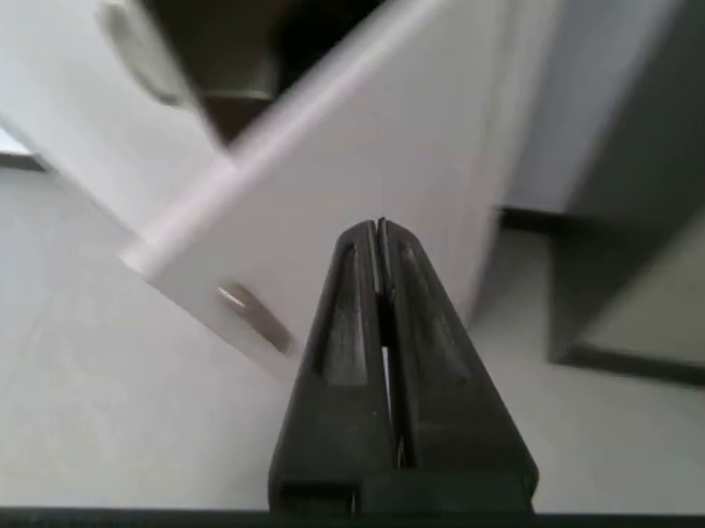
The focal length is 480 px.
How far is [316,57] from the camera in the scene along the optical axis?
51.3cm

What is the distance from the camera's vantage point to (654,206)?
22.05 inches

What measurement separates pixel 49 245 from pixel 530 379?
4.021 ft

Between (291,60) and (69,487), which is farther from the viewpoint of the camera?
(69,487)

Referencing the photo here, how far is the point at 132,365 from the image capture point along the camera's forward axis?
1.101 meters

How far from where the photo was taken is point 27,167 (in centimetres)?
136.5

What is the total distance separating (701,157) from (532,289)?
0.594 metres

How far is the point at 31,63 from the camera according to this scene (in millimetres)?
450

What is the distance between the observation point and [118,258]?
1.202 m

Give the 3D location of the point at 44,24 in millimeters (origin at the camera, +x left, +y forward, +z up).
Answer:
(259, 399, 203)

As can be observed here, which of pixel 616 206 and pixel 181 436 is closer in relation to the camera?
pixel 616 206

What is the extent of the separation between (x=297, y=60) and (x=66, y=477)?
1.025 metres

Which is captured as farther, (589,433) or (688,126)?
(589,433)

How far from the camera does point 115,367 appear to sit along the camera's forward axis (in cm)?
110.7

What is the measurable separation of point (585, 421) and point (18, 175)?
157.2cm

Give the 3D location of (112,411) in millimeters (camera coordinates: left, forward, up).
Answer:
(539, 1072, -331)

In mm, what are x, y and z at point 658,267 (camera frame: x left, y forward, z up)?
(-343, 548, -4)

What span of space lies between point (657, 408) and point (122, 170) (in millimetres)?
1003

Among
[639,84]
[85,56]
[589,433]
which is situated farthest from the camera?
[589,433]

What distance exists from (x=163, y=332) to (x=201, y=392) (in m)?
0.176

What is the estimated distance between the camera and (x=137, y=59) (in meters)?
0.401

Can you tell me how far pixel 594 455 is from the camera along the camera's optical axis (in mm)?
914

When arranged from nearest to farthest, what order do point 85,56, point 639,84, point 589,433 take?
point 85,56, point 639,84, point 589,433
